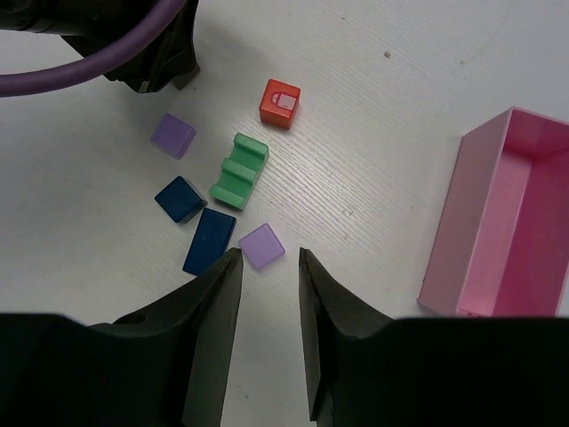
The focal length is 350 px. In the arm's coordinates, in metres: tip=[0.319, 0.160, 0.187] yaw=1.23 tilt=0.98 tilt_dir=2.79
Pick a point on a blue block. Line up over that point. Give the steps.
Blue block: at (179, 199)
Going straight down, the gripper lands at: (275, 254)
Gap right in the picture ~ -0.082 m
Gap up in the picture ~ 0.045 m
Picture right, in the arm's axes = (cos(yaw), sin(yaw)) = (cos(1.23), sin(1.23)) = (0.334, 0.942)
Picture up, in the arm's axes = (-sin(yaw), cos(yaw)) = (-0.942, 0.334)
Move = gap right * picture right + gap up * picture up = -0.082 * (0.334, 0.942) + 0.045 * (-0.942, 0.334) = (-0.070, -0.062) m
Goal = tip + move = (0.319, 0.160) + (-0.070, -0.062) = (0.249, 0.098) m
Length of the move = sqrt((-0.070)**2 + (-0.062)**2) = 0.094 m
Lined up already (within 0.02 m)? 0.094 >= 0.02, so no
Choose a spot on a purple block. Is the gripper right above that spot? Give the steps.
Purple block: at (172, 137)
Going straight down, the gripper lands at: (275, 254)
Gap right in the picture ~ -0.093 m
Gap up in the picture ~ 0.103 m
Picture right, in the arm's axes = (cos(yaw), sin(yaw)) = (cos(1.23), sin(1.23)) = (0.334, 0.942)
Picture up, in the arm's axes = (-sin(yaw), cos(yaw)) = (-0.942, 0.334)
Move = gap right * picture right + gap up * picture up = -0.093 * (0.334, 0.942) + 0.103 * (-0.942, 0.334) = (-0.128, -0.053) m
Goal = tip + move = (0.319, 0.160) + (-0.128, -0.053) = (0.191, 0.107) m
Length of the move = sqrt((-0.128)**2 + (-0.053)**2) = 0.139 m
Lined up (within 0.02 m)? 0.139 >= 0.02, so no
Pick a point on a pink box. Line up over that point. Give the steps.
Pink box: at (499, 261)
Going straight down, the gripper lands at: (275, 254)
Gap right in the picture ~ 0.210 m
Gap up in the picture ~ -0.006 m
Picture right, in the arm's axes = (cos(yaw), sin(yaw)) = (cos(1.23), sin(1.23)) = (0.334, 0.942)
Picture up, in the arm's axes = (-sin(yaw), cos(yaw)) = (-0.942, 0.334)
Move = gap right * picture right + gap up * picture up = 0.210 * (0.334, 0.942) + (-0.006) * (-0.942, 0.334) = (0.076, 0.196) m
Goal = tip + move = (0.319, 0.160) + (0.076, 0.196) = (0.395, 0.356) m
Length of the move = sqrt(0.076**2 + 0.196**2) = 0.210 m
Lined up already (within 0.02 m)? 0.210 >= 0.02, so no
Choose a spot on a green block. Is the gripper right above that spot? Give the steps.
Green block: at (242, 168)
Going straight down, the gripper lands at: (275, 254)
Gap right in the picture ~ -0.029 m
Gap up in the picture ~ 0.073 m
Picture right, in the arm's axes = (cos(yaw), sin(yaw)) = (cos(1.23), sin(1.23)) = (0.334, 0.942)
Picture up, in the arm's axes = (-sin(yaw), cos(yaw)) = (-0.942, 0.334)
Move = gap right * picture right + gap up * picture up = -0.029 * (0.334, 0.942) + 0.073 * (-0.942, 0.334) = (-0.078, -0.003) m
Goal = tip + move = (0.319, 0.160) + (-0.078, -0.003) = (0.241, 0.157) m
Length of the move = sqrt((-0.078)**2 + (-0.003)**2) = 0.078 m
Lined up (within 0.02 m)? 0.078 >= 0.02, so no
